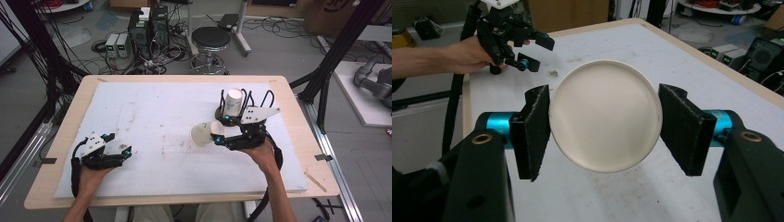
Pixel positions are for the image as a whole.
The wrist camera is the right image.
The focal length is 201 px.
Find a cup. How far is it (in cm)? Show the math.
Location: (605, 115)
Edges: (549, 116), (661, 116)
Apparent size = 661 - 549 = 112 px
True size ≈ 5.3 cm
Depth = focal length * true size / apparent size = 201 * 5.3 / 112 = 9.5 cm
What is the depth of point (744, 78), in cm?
41.4
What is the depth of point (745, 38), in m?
2.158
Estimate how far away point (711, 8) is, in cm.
243.6
